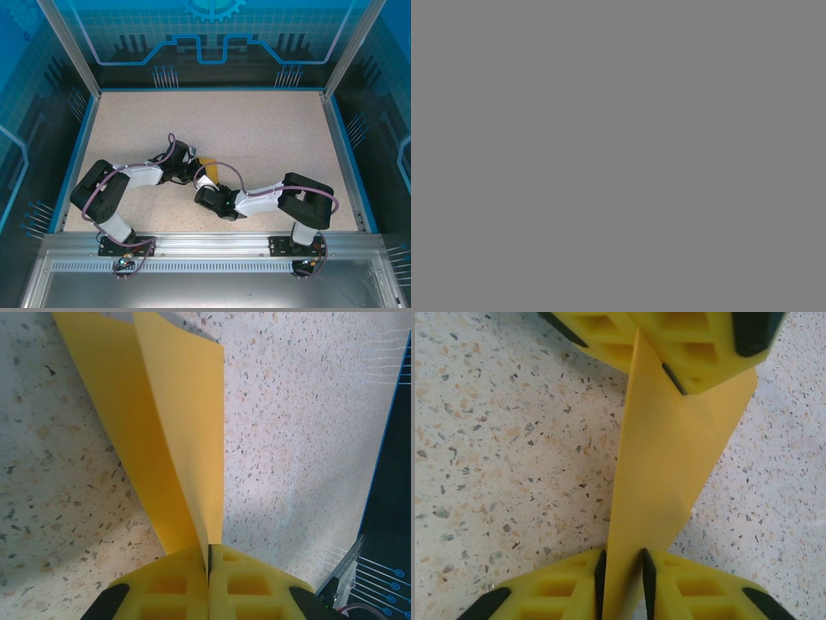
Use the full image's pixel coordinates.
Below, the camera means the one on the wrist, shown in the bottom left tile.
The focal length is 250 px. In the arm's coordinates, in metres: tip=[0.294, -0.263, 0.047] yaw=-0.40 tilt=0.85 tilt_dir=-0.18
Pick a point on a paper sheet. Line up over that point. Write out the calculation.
Paper sheet: at (170, 434)
Spot straight below the gripper: (152, 523)
Error right in the picture ≈ 0.010 m
Error up in the picture ≈ 0.041 m
Picture right, in the arm's axes = (cos(yaw), sin(yaw)) = (cos(-0.40), sin(-0.40)) = (0.921, -0.389)
Picture up, in the arm's axes = (-sin(yaw), cos(yaw)) = (0.389, 0.921)
Move = error right × picture right + error up × picture up = 0.010 × (0.921, -0.389) + 0.041 × (0.389, 0.921) = (0.025, 0.034) m
Target = tip + move = (0.294, -0.263) + (0.025, 0.034) = (0.319, -0.229) m
Length of the move = √(0.025² + 0.034²) = 0.042 m
Lined up before moving (within 0.02 m)? 0.042 ≥ 0.02, so no
